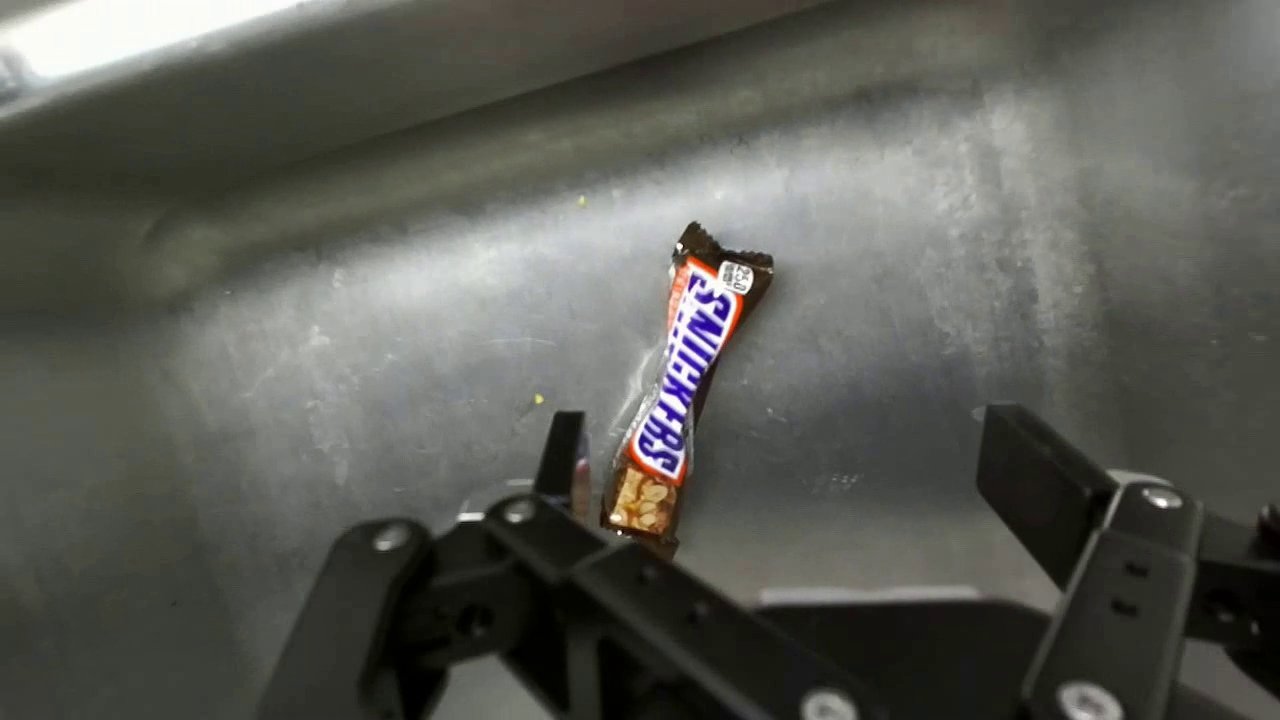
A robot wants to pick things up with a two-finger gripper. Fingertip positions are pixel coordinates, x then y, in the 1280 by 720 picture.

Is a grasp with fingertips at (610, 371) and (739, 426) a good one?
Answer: Yes

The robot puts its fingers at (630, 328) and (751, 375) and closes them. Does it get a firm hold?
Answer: Yes

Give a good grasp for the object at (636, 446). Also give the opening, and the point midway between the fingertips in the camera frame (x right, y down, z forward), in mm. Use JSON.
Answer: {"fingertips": [[622, 370], [733, 405]], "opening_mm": 45, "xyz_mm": [13, 10, 287]}

